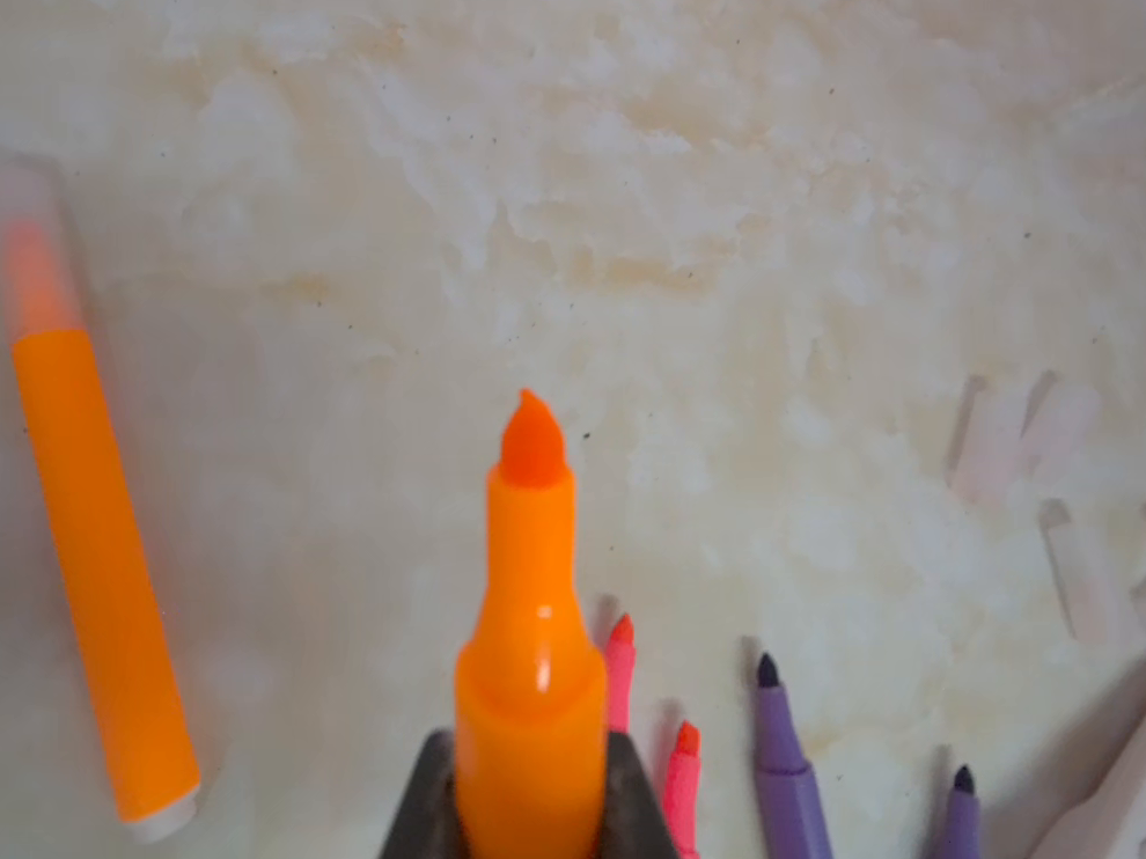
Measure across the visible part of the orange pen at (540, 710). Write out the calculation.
True size ≈ 1.6 cm
Opposite edges: (456, 710), (604, 710)
Size in the image = 604 - 456 = 148 px
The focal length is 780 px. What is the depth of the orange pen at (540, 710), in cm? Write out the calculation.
Distance from the camera = focal length × true size / size in the image = 780 × 1.6 / 148 = 8.4 cm
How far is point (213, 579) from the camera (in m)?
0.18
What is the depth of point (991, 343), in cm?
28.2
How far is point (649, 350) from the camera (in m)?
0.23
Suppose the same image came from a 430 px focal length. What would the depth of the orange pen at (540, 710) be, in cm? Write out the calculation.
Distance from the camera = focal length × true size / size in the image = 430 × 1.6 / 148 = 4.6 cm
